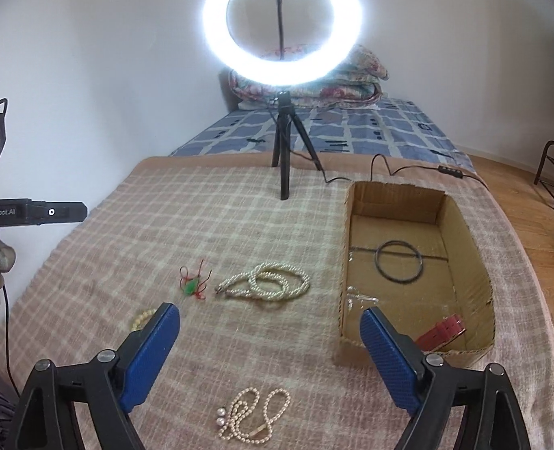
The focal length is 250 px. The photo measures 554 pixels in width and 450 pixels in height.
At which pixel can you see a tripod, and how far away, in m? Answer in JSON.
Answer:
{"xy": [284, 148], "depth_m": 0.458}

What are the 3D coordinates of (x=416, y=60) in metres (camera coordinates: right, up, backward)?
(0.882, 1.038, -1.136)

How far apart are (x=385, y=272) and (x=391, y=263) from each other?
21mm

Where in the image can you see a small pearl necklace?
[232,421]

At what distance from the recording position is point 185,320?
280 millimetres

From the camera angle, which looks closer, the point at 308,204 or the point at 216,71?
the point at 308,204

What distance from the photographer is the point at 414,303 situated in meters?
0.258

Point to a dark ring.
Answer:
(399, 260)

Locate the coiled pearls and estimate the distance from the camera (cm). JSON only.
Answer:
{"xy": [267, 280], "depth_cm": 32.0}

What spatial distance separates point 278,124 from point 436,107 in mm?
1476

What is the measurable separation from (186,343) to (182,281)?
100 millimetres

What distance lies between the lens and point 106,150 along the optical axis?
556 mm

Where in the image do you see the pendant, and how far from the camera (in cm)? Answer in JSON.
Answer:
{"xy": [192, 285], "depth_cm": 32.0}

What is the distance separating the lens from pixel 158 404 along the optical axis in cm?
19.3

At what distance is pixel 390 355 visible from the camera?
0.073m

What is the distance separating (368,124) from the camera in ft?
2.793

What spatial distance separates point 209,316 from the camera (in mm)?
282

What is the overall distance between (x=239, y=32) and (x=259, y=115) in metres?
0.667

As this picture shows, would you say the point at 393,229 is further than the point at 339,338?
Yes

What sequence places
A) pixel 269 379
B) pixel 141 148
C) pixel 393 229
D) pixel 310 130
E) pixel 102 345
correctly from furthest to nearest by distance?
pixel 310 130 → pixel 141 148 → pixel 393 229 → pixel 102 345 → pixel 269 379

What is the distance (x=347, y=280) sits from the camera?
0.979ft

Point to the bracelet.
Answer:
[141, 318]

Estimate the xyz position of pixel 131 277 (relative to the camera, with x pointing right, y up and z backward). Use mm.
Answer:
(-230, -81, -341)
